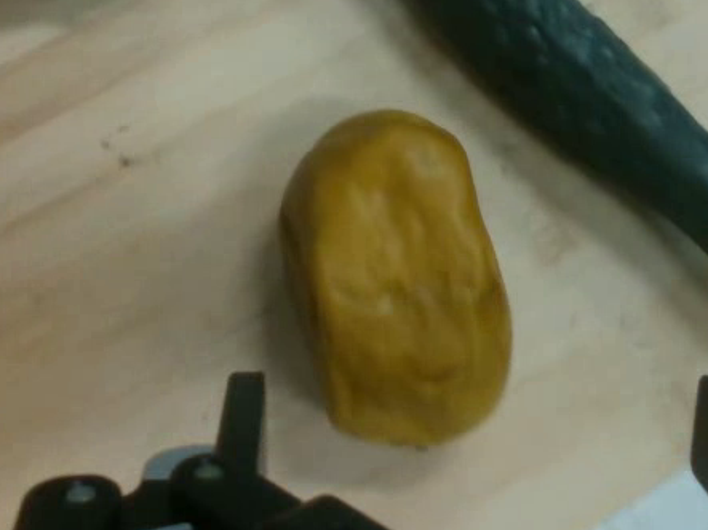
(1) which is deeper the spot at pixel [43, 39] or the spot at pixel [390, 197]
Solution: spot at pixel [43, 39]
(2) What's the z-distance of the spot at pixel [136, 348] from the camera, in millimetres? Digits only.
Solution: 288
(3) How far from the spot at pixel [509, 334] is the spot at pixel [371, 457], in millimetres? Digits only.
Solution: 61
(4) What distance separates the spot at pixel [430, 224] from the camera, in millimetres? Digits only.
Solution: 251
